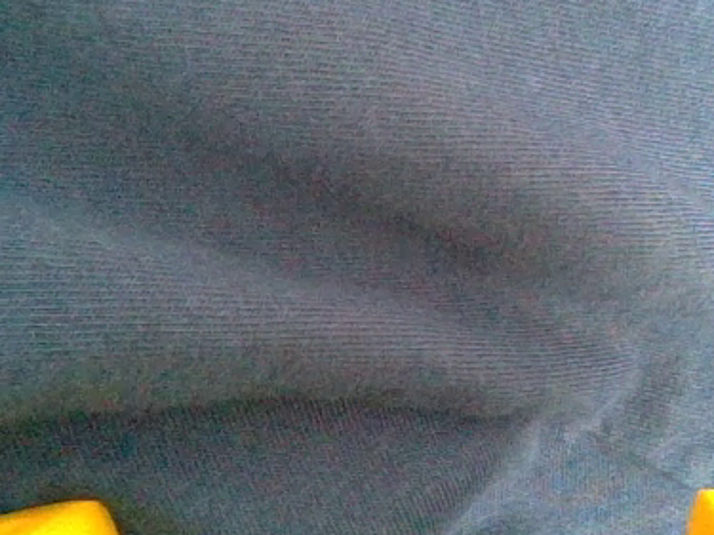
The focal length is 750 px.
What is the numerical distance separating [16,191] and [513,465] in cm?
7.2

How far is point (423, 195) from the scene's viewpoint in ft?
0.31

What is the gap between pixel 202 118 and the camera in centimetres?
8.4

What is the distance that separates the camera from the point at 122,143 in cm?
8.1

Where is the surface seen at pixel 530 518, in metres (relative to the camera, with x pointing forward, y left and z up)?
(0.109, -0.025, -0.037)

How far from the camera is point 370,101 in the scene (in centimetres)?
9.1

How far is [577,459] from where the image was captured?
0.365 ft

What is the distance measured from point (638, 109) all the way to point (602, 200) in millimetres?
15

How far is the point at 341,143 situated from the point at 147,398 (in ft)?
0.12

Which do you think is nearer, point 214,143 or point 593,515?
point 214,143

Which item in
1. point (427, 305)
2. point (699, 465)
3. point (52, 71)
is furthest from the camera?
point (699, 465)

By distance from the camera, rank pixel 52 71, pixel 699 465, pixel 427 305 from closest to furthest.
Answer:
pixel 52 71, pixel 427 305, pixel 699 465

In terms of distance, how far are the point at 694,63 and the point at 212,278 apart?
74 mm

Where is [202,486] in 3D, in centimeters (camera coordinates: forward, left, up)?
(8.9, 1.8, -2.6)

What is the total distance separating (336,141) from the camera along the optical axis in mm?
90

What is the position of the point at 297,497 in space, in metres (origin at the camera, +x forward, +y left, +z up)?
(0.092, 0.007, -0.028)

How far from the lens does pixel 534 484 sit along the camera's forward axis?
0.11 meters

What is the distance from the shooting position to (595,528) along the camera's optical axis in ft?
0.37

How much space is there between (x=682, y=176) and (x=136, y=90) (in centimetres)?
7.5

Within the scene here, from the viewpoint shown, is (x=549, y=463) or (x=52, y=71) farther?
(x=549, y=463)

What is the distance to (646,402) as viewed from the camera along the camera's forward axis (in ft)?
0.37

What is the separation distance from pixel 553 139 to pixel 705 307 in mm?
35
